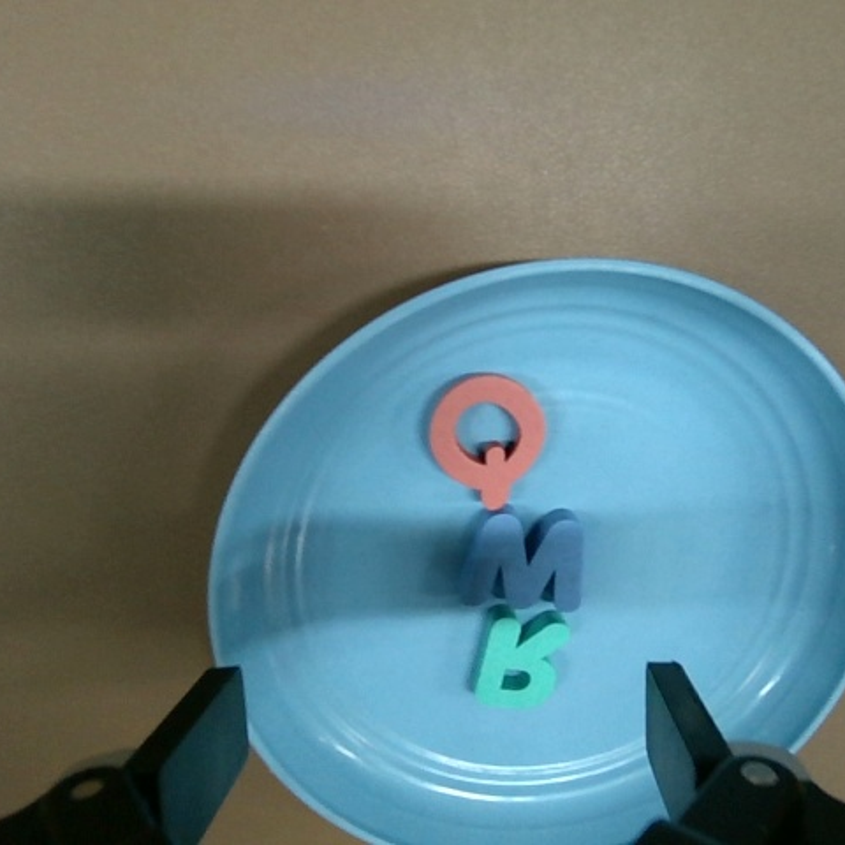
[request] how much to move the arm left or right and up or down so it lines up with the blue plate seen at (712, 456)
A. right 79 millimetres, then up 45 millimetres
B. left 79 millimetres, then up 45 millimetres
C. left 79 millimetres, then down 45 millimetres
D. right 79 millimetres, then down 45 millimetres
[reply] A
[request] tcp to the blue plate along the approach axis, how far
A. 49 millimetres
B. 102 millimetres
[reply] A
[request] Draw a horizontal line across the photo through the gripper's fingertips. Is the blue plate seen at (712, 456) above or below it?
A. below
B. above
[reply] B
